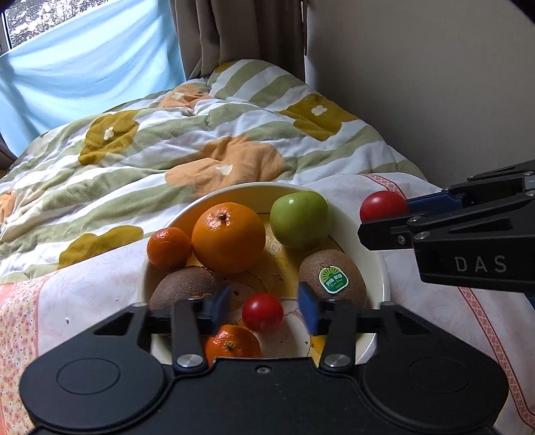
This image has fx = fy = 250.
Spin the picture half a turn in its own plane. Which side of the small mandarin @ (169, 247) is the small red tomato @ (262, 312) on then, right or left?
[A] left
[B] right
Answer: A
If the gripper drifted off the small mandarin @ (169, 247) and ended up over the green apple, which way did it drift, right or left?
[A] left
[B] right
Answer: B
